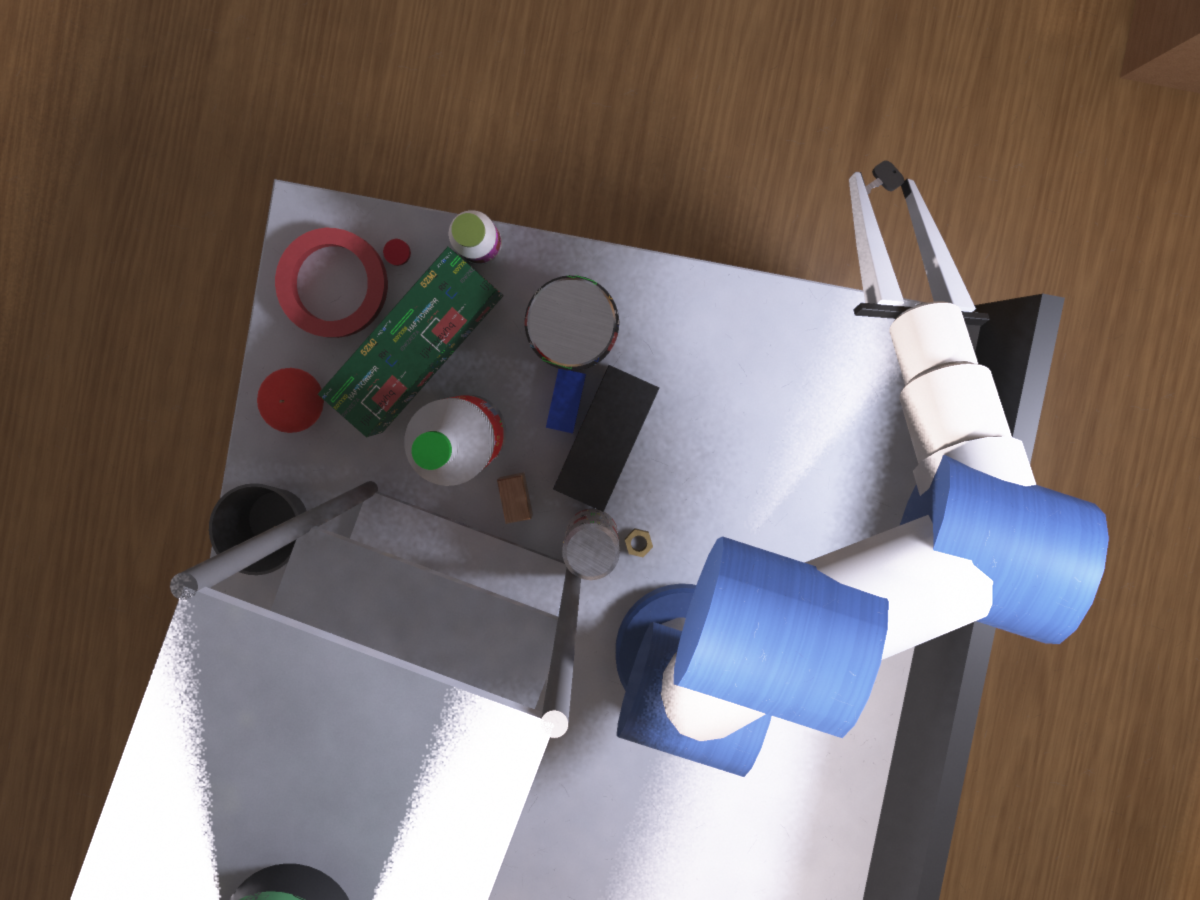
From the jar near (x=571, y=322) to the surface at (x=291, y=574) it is 34 cm.
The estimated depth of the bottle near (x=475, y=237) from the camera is 118 cm.
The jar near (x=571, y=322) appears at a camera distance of 117 cm.
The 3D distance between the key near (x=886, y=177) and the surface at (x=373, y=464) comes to 58 cm.
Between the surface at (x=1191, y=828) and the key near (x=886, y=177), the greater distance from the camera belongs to the surface at (x=1191, y=828).
